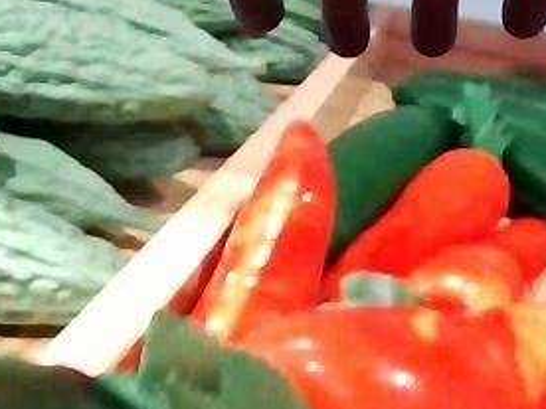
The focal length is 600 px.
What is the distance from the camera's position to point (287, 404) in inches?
3.37

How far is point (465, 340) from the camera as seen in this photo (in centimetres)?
10.4

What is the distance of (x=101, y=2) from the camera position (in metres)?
0.267

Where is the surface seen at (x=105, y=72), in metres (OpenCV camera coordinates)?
(-0.060, -0.050, 0.240)

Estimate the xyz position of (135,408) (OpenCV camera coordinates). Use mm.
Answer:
(-16, 25, 79)

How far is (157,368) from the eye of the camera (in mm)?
82

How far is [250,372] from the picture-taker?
0.085 metres

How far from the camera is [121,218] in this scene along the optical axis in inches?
9.20

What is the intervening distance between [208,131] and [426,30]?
0.373 ft

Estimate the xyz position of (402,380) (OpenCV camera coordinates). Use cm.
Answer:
(2.1, 2.9, 9.5)

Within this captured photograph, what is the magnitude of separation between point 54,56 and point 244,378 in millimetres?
189

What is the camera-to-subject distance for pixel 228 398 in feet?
0.265

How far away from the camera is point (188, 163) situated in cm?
26.7

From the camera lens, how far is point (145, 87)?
241 mm

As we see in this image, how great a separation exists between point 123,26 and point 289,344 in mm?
194
